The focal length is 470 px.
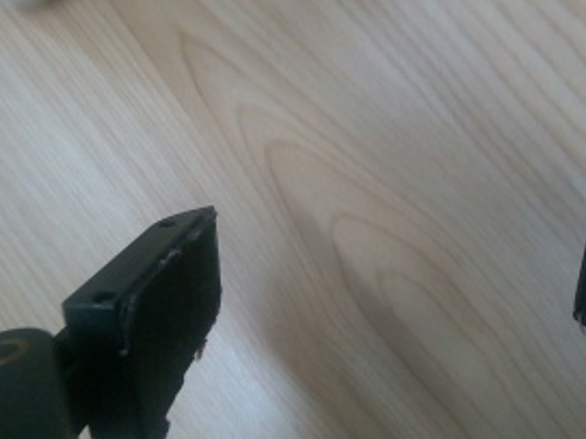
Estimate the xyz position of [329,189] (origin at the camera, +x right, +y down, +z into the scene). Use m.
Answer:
(0.011, -0.009, 0.139)

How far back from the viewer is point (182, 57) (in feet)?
0.497

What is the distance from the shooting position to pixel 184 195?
145 mm

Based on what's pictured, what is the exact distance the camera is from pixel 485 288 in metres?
0.129

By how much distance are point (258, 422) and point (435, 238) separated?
2.82 inches

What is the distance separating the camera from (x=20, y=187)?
5.99 inches

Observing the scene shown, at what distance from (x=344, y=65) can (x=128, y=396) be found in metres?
0.111

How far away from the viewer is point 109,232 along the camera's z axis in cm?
14.6

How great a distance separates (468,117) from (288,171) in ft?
0.185

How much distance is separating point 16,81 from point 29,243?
0.170 ft

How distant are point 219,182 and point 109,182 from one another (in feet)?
0.109

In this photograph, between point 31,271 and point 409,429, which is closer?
point 409,429

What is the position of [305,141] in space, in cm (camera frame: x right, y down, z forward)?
(0.4, -2.4, 14.2)

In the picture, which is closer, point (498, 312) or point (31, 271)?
point (498, 312)

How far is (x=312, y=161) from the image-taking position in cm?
14.1

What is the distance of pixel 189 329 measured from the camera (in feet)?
0.286

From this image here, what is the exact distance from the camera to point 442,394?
4.97 inches

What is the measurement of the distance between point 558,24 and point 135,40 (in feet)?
0.438

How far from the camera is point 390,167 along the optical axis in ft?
0.451

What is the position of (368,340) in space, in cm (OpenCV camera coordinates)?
(2.2, 3.4, 13.1)
